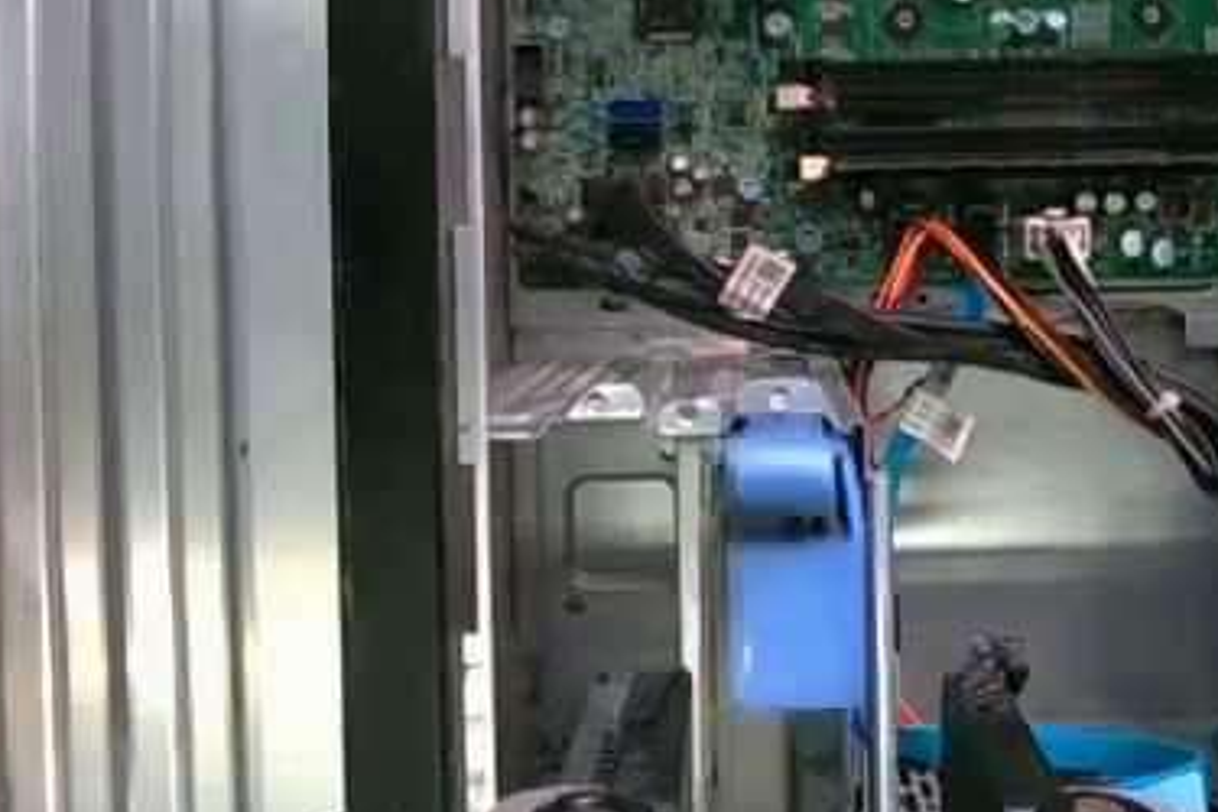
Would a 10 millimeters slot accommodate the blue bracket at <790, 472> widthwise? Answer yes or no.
No.
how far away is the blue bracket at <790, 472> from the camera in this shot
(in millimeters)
234 millimeters.
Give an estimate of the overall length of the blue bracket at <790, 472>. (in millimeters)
53 millimeters.
